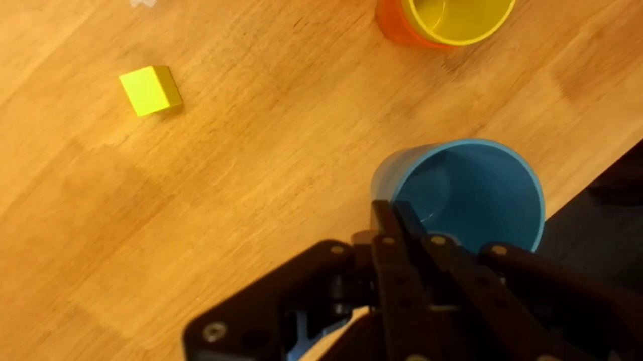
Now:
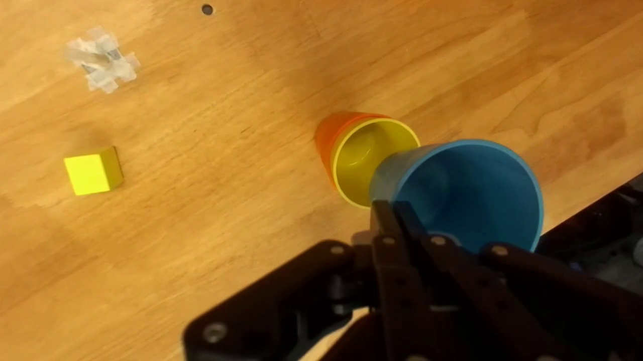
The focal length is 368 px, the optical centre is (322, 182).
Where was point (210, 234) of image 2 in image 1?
[282, 154]
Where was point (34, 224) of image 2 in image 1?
[107, 167]
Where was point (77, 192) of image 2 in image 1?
[138, 113]
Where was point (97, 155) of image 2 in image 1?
[151, 67]
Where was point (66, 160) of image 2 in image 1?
[122, 78]
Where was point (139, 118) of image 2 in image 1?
[186, 29]
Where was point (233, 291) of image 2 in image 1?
[319, 219]
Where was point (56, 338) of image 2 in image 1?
[150, 292]
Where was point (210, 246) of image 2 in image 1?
[285, 169]
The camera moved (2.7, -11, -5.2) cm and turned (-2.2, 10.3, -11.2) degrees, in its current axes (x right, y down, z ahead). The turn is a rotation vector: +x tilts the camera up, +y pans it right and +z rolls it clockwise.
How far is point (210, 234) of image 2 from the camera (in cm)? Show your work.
Match in image 1: (282, 154)
Lens distortion: small
Without the rotation = (282, 154) rotated by (2.2, -10.3, 11.2) degrees = (221, 124)
Parallax in y = 124 - 234 = -110 px
Pixels from centre = 124 - 182 = -58 px
Depth = (focal length * move down - pixels from centre * move ahead) / parallax = (368 * (-11) - (-58) * (-5.2)) / (-110) = (-4048 - 301.6) / (-110) = -4349.6 / (-110) = 39.5 cm
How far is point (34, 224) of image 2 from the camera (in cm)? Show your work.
Match in image 1: (107, 167)
Lens distortion: small
Without the rotation = (107, 167) rotated by (2.2, -10.3, 11.2) degrees = (16, 95)
Parallax in y = 95 - 224 = -129 px
Pixels from centre = 95 - 182 = -87 px
Depth = (focal length * move down - pixels from centre * move ahead) / parallax = (368 * (-11) - (-87) * (-5.2)) / (-129) = (-4048 - 452.4) / (-129) = -4500.4 / (-129) = 34.9 cm
